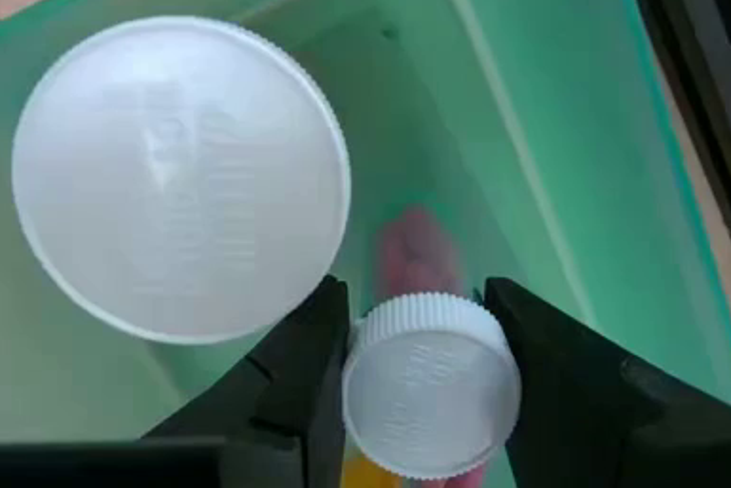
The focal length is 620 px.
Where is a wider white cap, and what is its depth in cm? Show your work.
Location: (181, 179)
Edges: (12, 180), (350, 180)
Size in pixels = 350 - 12 = 338 px
Actual size ≈ 4.4 cm
Distance from the camera = focal length · actual size / size in pixels = 620 · 4.4 / 338 = 8.1 cm
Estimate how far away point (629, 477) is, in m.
0.059
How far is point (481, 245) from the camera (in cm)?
16.0
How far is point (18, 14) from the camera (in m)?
0.137
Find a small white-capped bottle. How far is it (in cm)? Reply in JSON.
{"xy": [430, 382], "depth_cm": 8.6}
